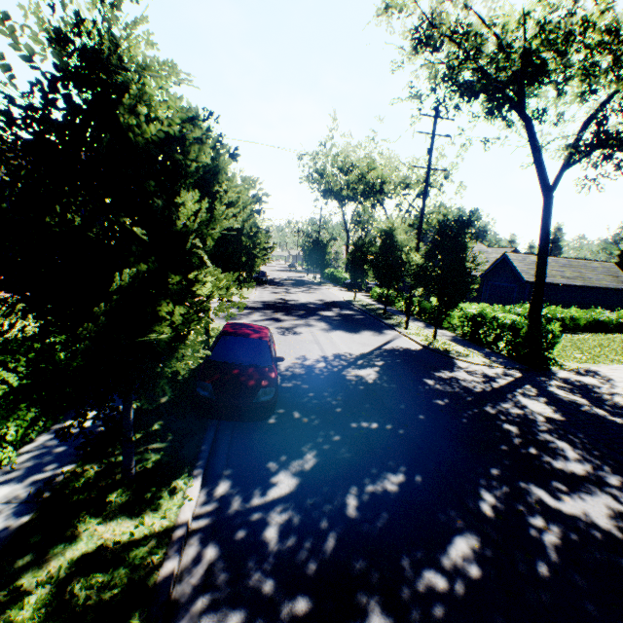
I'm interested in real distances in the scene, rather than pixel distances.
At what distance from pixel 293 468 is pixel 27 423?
471cm

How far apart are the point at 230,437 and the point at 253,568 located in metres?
2.92

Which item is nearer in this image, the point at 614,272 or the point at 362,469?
the point at 362,469

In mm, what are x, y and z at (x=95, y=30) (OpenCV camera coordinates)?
(-2293, -2986, 3312)

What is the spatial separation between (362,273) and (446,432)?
2257cm

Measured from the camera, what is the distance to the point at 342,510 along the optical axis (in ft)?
16.1

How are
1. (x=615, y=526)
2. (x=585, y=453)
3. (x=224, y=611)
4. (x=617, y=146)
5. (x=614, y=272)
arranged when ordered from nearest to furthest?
(x=224, y=611), (x=615, y=526), (x=585, y=453), (x=617, y=146), (x=614, y=272)

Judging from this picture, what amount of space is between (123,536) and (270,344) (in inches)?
203

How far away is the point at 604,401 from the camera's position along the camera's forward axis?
10.3 metres

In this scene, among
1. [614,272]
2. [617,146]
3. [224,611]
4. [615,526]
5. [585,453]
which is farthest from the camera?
[614,272]

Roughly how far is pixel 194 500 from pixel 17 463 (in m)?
3.17

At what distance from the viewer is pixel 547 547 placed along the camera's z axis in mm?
4535

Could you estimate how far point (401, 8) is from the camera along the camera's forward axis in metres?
17.0

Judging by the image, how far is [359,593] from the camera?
12.2 feet

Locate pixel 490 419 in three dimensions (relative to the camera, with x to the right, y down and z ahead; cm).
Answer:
(478, 288, 834)

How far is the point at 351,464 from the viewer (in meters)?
6.02

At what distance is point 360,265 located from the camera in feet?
97.8

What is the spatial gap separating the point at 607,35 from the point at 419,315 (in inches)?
664

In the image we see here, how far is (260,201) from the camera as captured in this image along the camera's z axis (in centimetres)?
1155

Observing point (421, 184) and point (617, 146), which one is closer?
point (617, 146)

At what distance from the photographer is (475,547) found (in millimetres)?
4441

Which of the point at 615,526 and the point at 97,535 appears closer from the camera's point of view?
the point at 97,535

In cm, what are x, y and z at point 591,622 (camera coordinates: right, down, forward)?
(323, 358, 359)
